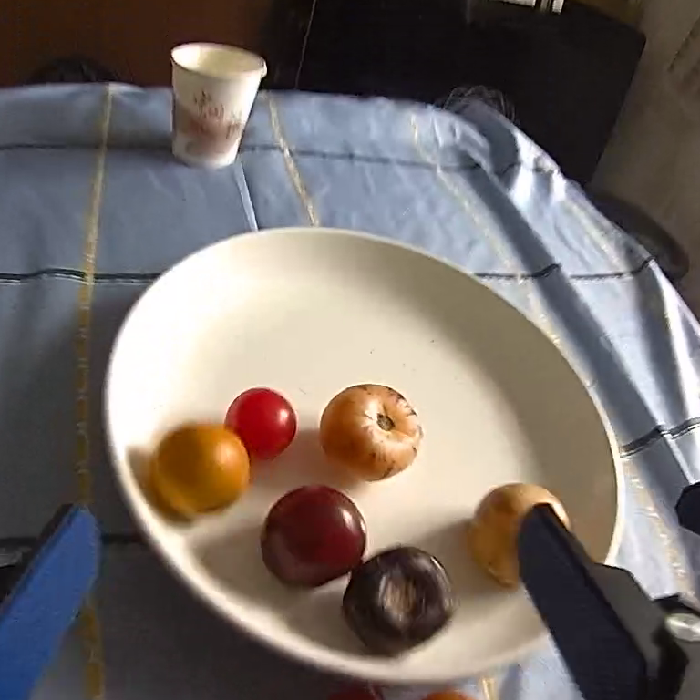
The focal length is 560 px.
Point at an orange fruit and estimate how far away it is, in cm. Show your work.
Location: (200, 469)
Edge pixels: (148, 470), (250, 470)
Span in pixels = 250 - 148 = 102 px
True span ≈ 4.0 cm
Distance from the camera = focal length × true span / span in pixels = 560 × 4.0 / 102 = 22.0 cm
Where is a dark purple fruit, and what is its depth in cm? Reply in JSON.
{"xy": [398, 600], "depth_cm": 19.1}
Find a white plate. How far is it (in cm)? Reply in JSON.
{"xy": [406, 290], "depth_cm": 33.9}
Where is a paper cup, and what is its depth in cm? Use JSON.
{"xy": [214, 117], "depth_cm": 38.5}
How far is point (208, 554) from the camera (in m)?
0.197
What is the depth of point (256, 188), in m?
0.413
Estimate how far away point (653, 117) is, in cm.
129.7
